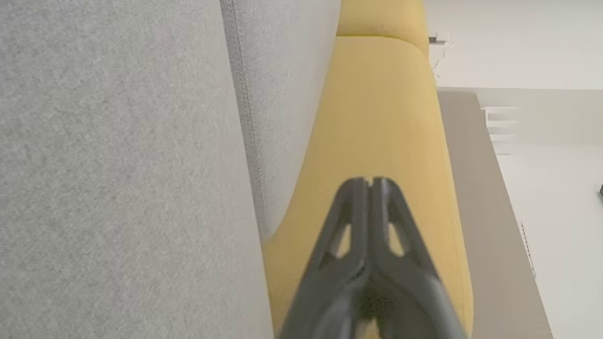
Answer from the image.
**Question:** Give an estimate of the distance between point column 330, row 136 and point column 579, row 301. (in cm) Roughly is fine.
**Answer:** Estimated: 94 cm.

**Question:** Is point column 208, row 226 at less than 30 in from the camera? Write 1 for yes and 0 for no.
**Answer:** 1

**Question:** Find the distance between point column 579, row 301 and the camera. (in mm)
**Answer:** It's about 1405 mm away.

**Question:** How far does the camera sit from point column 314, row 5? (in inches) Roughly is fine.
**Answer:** It's roughly 34 in from the lens.

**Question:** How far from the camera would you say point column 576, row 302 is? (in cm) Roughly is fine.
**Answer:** Depth: 141 cm.

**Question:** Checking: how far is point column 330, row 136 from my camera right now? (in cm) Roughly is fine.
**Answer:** 114 cm or so.

